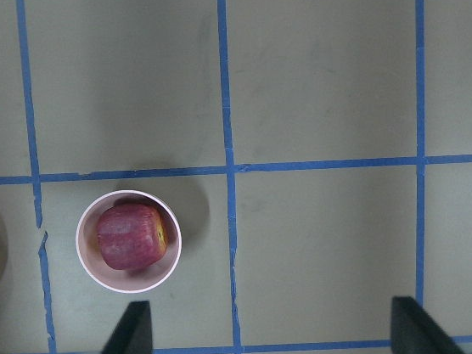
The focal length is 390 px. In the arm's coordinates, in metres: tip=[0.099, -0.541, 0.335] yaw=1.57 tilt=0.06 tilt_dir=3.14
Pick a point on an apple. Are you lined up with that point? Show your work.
Apple: at (129, 228)
Where the gripper would land: (251, 201)
Gap right in the picture ≈ -0.135 m
Gap up in the picture ≈ -0.019 m
Picture right, in the arm's axes = (cos(yaw), sin(yaw)) = (cos(1.57), sin(1.57)) = (0.001, 1.000)
Picture up, in the arm's axes = (-sin(yaw), cos(yaw)) = (-1.000, 0.001)
Move = gap right × picture right + gap up × picture up = -0.135 × (0.001, 1.000) + (-0.019) × (-1.000, 0.001) = (0.019, -0.135) m
Target = tip + move = (0.099, -0.541) + (0.019, -0.135) = (0.118, -0.676) m
Distance to move = √(0.019² + (-0.135)²) = 0.136 m
Lined up (within 0.02 m)? 0.136 ≥ 0.02, so no
